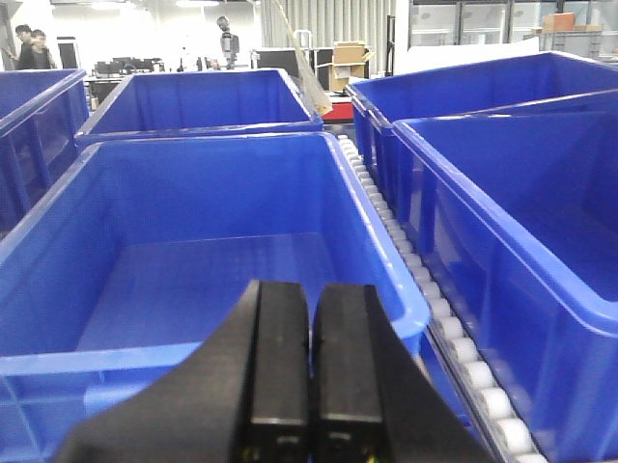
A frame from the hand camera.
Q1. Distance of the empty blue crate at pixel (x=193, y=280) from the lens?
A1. 0.610 m.

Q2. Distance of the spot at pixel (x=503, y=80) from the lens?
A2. 1.049 m.

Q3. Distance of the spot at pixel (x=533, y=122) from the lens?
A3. 0.712 m.

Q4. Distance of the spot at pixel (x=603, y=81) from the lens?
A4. 0.910 m.

